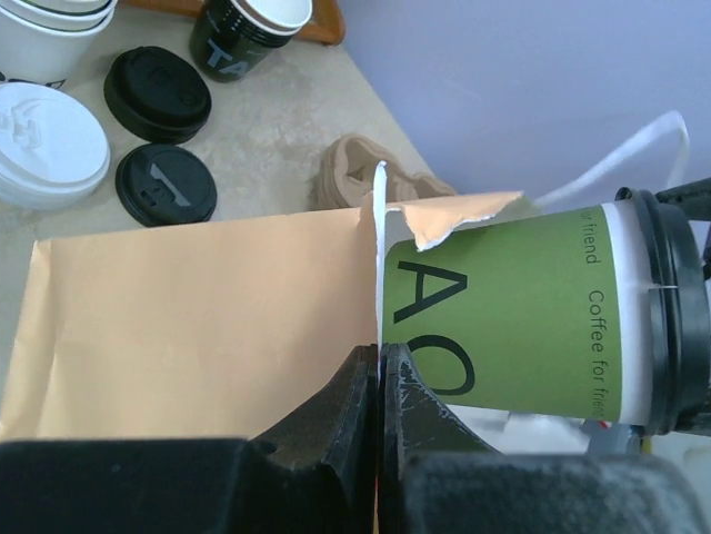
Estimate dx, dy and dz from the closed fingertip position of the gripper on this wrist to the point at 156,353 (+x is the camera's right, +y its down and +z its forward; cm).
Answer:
(-8.9, 0.8, 5.3)

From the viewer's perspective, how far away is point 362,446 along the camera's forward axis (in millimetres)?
85

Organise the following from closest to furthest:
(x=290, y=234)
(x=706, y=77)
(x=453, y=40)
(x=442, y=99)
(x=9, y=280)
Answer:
(x=290, y=234) < (x=9, y=280) < (x=706, y=77) < (x=453, y=40) < (x=442, y=99)

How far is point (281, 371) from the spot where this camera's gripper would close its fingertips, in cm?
4.5

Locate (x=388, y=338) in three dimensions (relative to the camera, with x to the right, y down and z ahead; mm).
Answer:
(12, 25, 167)

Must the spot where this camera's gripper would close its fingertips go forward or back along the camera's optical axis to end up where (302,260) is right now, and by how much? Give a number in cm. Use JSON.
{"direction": "forward", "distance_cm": 3.1}

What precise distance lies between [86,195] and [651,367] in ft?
1.422

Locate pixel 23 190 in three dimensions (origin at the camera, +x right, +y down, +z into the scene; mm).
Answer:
(-241, -56, 377)

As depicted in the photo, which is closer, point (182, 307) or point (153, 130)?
point (182, 307)

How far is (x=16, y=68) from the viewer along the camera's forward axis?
38.4cm

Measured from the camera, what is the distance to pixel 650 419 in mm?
138

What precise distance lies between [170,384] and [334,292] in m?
0.079

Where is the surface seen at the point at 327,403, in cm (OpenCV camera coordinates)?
(-0.5, 2.7, 9.4)

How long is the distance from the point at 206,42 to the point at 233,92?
0.220 ft

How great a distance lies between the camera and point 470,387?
0.160 metres

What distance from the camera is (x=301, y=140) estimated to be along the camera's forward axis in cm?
60.2

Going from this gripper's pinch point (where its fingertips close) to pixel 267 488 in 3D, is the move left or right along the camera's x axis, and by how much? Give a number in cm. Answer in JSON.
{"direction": "left", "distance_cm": 1.6}

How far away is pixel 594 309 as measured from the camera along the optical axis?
0.137 m

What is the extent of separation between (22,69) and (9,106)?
3.7 centimetres

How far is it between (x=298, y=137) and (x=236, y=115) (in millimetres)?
80

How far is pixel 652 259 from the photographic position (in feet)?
0.431

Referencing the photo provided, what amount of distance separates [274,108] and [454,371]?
502 mm

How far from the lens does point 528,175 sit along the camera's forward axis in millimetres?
708

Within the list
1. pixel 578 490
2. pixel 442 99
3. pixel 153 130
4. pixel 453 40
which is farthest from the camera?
pixel 442 99

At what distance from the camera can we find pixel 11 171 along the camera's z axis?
1.211 feet

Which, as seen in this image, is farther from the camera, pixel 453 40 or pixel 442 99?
pixel 442 99

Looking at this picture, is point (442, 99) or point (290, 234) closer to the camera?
point (290, 234)
